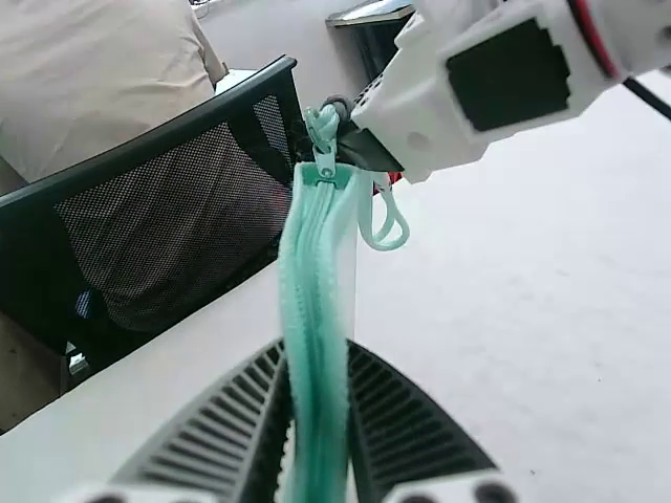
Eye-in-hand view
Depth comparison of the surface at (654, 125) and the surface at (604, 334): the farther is the surface at (654, 125).
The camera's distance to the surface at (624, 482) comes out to 23.3 cm.
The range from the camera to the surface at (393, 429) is 9.6 cm.
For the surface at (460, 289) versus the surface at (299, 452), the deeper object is the surface at (460, 289).
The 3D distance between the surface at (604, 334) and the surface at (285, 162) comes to 46.9 cm.
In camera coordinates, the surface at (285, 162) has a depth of 66.2 cm.
